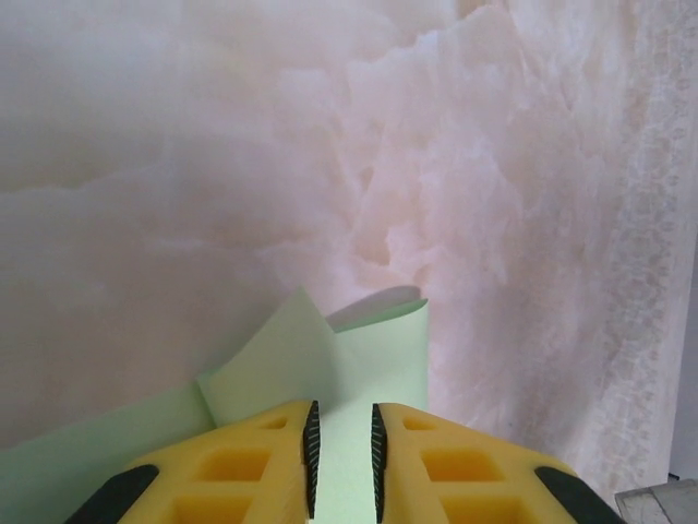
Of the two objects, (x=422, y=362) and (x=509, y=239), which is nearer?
(x=422, y=362)

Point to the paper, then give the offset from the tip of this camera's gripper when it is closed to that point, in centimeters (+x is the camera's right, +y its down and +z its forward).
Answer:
(371,359), offset (0.7, -1.0, 1.8)

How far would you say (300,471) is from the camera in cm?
7.1

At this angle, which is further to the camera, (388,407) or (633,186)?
(633,186)

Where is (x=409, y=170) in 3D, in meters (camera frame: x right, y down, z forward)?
(0.018, -0.025, 0.114)

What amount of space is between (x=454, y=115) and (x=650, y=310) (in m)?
0.324

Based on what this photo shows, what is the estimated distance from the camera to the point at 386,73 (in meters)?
0.104

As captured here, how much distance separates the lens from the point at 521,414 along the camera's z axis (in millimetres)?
185

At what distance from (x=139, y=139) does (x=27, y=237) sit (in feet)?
0.070

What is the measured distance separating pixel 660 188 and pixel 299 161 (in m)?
0.346

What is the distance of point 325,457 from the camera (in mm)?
105

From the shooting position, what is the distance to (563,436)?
22.8cm

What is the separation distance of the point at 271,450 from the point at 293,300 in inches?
1.26

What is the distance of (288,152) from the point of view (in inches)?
3.42

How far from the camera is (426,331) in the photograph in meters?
0.127

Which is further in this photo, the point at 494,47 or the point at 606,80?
the point at 606,80

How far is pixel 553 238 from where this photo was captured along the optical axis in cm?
18.8

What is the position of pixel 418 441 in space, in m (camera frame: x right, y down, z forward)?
(0.013, 0.029, 0.071)
